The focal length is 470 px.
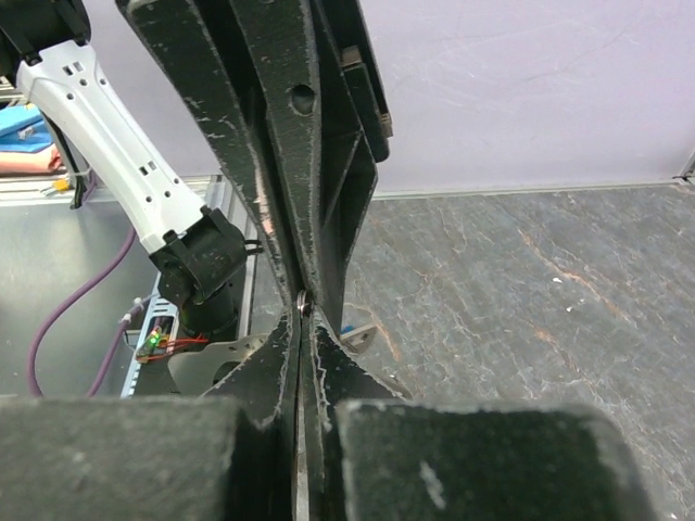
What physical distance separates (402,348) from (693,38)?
0.591 m

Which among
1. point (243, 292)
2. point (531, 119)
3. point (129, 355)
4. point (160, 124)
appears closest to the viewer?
point (129, 355)

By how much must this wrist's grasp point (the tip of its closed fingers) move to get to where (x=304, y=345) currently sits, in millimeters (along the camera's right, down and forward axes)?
(5, 2, -42)

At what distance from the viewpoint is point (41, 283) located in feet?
1.927

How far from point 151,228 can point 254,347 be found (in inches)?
7.00

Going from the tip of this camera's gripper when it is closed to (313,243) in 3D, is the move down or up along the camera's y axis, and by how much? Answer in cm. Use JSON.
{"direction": "up", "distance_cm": 2.3}

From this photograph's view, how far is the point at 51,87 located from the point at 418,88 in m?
0.489

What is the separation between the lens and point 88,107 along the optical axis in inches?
15.46

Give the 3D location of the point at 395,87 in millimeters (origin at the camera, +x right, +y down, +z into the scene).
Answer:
(69, -253, 693)

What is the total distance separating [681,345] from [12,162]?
1005 mm

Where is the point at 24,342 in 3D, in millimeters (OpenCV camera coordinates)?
(-382, 97, 520)

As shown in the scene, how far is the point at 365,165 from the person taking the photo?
0.196m

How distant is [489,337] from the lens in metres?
0.542

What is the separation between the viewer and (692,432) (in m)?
0.467

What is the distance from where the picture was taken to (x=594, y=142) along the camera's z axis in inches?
30.80

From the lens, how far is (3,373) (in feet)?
1.604

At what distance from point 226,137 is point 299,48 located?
0.122ft

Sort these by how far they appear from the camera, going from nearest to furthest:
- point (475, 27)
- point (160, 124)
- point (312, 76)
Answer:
point (312, 76) < point (475, 27) < point (160, 124)

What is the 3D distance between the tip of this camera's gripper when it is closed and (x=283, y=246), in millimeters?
25

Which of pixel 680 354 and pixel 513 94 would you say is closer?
pixel 680 354

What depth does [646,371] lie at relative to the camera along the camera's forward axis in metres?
0.514

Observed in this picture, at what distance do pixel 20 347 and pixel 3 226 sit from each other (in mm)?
264

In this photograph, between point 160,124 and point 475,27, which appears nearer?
point 475,27

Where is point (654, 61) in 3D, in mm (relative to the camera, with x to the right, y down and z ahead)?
(430, -281, 696)

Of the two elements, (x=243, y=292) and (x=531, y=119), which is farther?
(x=531, y=119)

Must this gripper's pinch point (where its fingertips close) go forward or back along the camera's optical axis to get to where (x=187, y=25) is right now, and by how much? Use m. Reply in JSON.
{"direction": "back", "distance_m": 0.019}

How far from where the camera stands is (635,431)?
1.530 ft
